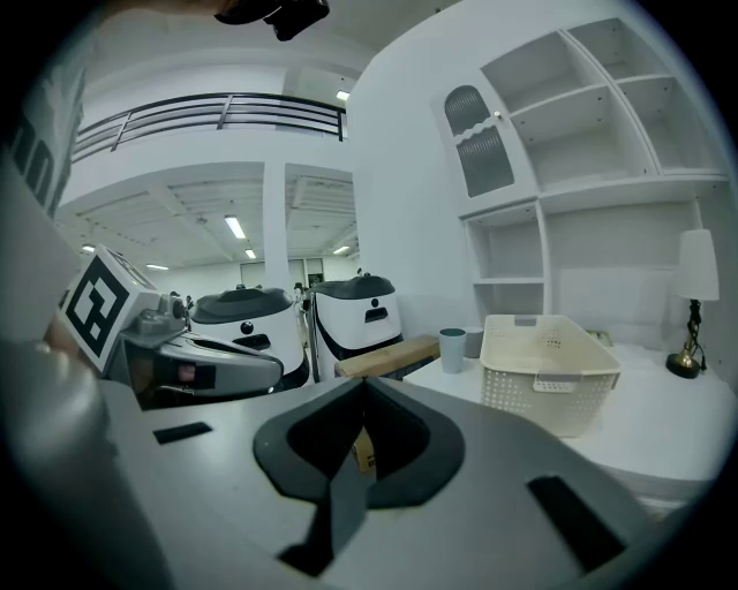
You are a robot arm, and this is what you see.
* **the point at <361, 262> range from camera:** 6ft.
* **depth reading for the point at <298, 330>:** 3ft.
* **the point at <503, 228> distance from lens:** 2ft.
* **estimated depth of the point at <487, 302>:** 2ft.
